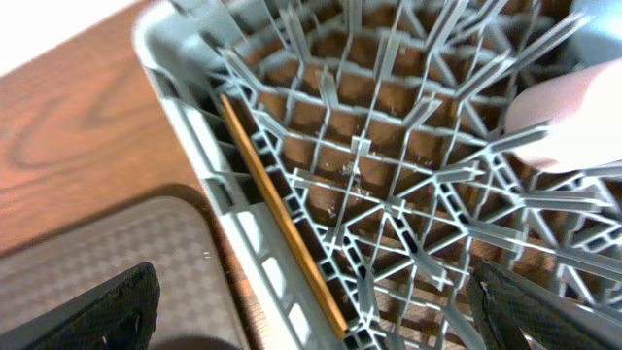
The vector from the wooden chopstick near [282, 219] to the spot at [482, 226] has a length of 0.170 meters.
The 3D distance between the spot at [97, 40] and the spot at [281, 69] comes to 0.220 meters.
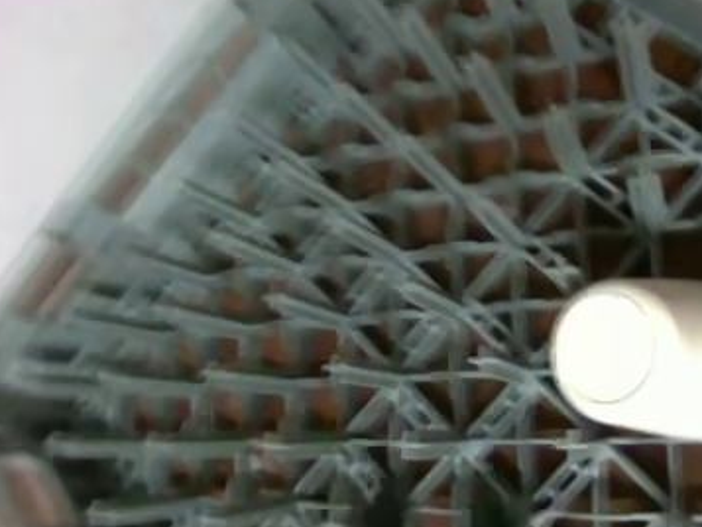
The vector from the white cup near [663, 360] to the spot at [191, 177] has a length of 0.341 meters.
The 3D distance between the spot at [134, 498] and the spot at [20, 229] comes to 0.228 meters.
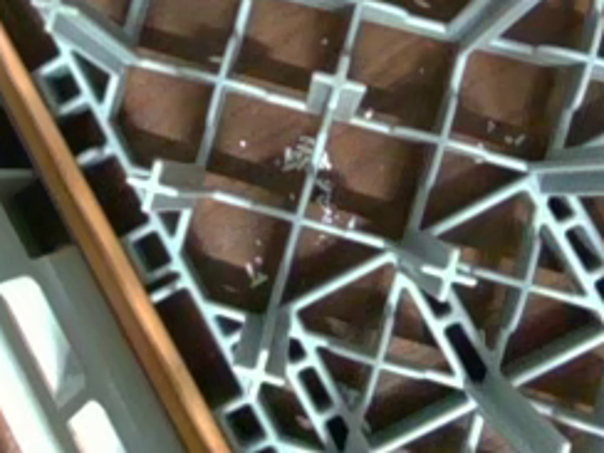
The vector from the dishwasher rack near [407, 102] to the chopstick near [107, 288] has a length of 0.122 meters.
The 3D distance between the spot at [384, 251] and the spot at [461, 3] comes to 0.091 meters.
